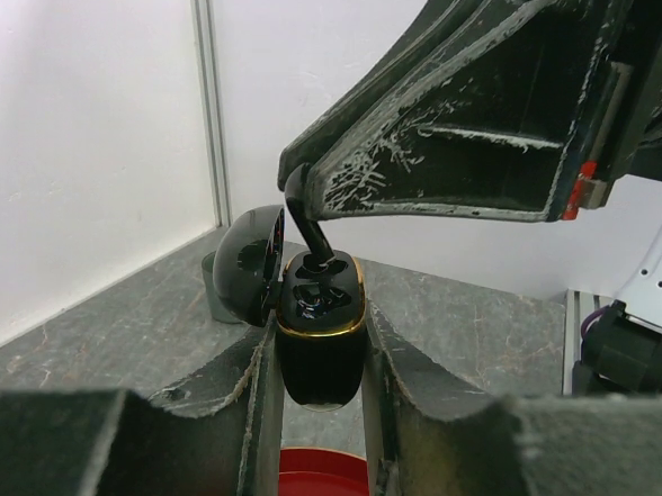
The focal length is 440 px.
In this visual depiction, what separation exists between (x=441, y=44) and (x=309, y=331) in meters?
0.089

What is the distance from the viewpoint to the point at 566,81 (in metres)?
0.129

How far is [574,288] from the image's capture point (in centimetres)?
74.8

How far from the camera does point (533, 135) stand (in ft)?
0.447

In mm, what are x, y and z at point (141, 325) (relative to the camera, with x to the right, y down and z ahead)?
(-282, 116, 651)

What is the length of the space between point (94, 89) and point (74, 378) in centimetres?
44.3

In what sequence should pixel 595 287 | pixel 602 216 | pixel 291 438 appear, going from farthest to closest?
pixel 595 287 > pixel 602 216 > pixel 291 438

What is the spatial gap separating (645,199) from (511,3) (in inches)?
26.70

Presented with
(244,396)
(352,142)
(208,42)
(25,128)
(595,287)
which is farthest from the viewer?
(208,42)

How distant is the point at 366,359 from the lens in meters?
0.118

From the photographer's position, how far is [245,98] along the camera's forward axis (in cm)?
88.8

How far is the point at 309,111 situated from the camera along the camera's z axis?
2.750 ft

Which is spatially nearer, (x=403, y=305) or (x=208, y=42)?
(x=403, y=305)

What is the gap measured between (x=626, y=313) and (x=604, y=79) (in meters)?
0.373

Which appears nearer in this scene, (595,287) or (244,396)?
(244,396)

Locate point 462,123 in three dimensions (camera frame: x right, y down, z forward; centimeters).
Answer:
(3.8, -3.6, 12.8)

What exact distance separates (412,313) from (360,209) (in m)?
0.591

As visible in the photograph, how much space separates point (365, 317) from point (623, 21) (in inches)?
4.33

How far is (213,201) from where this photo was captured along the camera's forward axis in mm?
1004

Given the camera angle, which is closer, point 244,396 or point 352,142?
point 244,396

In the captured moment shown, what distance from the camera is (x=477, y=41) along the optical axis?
0.387ft

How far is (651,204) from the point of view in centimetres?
65.3

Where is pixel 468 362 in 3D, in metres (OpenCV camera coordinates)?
(0.184, 0.154, 0.584)
